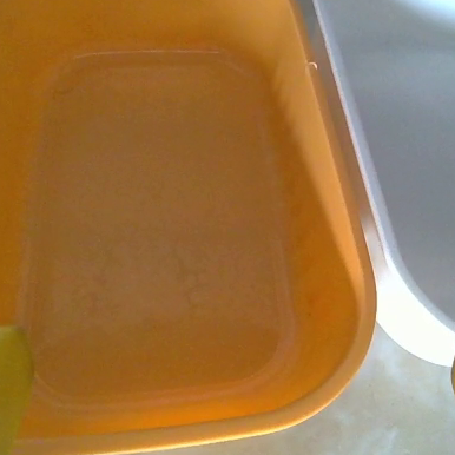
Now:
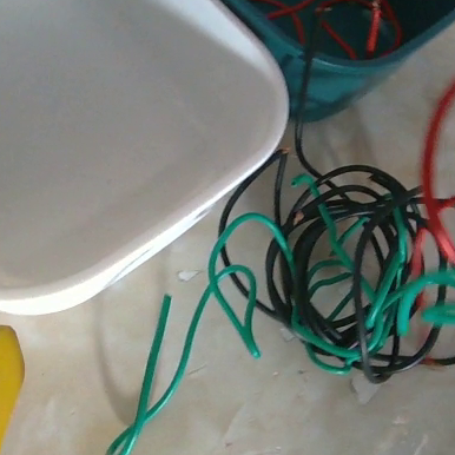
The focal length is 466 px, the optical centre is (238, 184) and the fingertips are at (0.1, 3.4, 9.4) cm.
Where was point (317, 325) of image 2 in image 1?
out of view
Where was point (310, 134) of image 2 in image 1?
out of view
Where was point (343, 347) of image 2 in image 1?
out of view
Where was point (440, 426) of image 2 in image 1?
out of view
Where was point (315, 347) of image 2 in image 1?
out of view
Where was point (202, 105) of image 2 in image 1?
out of view
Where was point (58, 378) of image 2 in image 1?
[403, 416]
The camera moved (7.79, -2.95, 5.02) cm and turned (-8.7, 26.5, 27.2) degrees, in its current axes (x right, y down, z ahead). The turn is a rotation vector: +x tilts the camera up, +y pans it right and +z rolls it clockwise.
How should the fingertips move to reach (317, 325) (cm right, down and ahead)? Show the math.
Match in image 1: out of view, so can't triangulate
Estimated depth ≈ 20.2 cm
Right of the camera = (x − centre x) × depth / focal length = (317 − 238) × 20.2 / 466 = 3.4 cm
Down from the camera = (y − centre y) × depth / focal length = (325 − 184) × 20.2 / 466 = 6.1 cm
From the fingertips = (right, down, depth) − fingertips = (3.4, 6.1, 20.2) − (0.1, 3.4, 9.4) = (3.3, 2.7, 10.8) cm
Between the fingers? no
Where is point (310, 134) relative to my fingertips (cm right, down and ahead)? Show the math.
Match in image 1: out of view, so can't triangulate
Estimated depth ≈ 27.7 cm
Right of the camera = (x − centre x) × depth / focal length = (310 − 238) × 27.7 / 466 = 4.3 cm
Down from the camera = (y − centre y) × depth / focal length = (134 − 184) × 27.7 / 466 = -3.0 cm
From the fingertips = (right, down, depth) − fingertips = (4.3, -3.0, 27.7) − (0.1, 3.4, 9.4) = (4.2, -6.4, 18.3) cm
Between the fingers? no
